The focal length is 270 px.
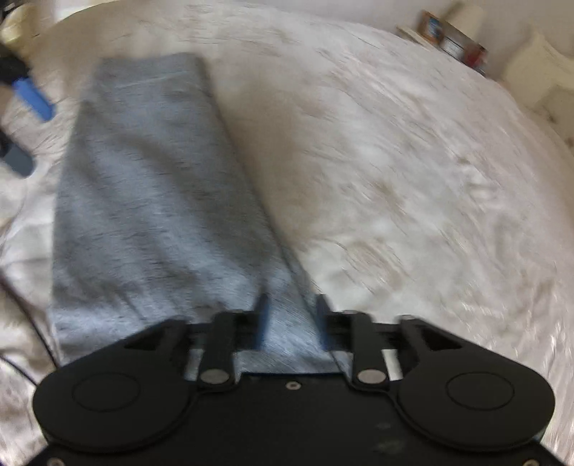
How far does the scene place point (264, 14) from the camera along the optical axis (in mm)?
349

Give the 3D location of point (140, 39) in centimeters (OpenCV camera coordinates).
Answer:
(-22.0, -29.2, 25.2)

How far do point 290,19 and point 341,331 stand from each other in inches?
20.29

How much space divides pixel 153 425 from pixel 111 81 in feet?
1.13

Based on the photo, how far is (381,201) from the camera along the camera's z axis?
0.24m

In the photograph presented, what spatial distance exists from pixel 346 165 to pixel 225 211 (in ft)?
0.42

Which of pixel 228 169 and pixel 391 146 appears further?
pixel 391 146

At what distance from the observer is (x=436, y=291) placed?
0.716 ft

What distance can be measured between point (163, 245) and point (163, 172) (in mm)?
65

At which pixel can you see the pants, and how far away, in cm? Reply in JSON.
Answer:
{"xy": [150, 200], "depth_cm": 18.8}

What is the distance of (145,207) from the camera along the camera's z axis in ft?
0.61

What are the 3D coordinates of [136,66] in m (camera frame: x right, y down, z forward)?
(-0.197, -0.223, 0.238)

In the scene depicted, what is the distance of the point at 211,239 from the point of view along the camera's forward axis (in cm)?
18.5

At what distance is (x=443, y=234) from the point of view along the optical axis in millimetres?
250

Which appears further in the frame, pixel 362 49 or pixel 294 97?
pixel 362 49

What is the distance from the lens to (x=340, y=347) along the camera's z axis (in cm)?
10.0

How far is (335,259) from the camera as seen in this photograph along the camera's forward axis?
8.16 inches

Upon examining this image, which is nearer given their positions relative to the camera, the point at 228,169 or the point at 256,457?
the point at 256,457
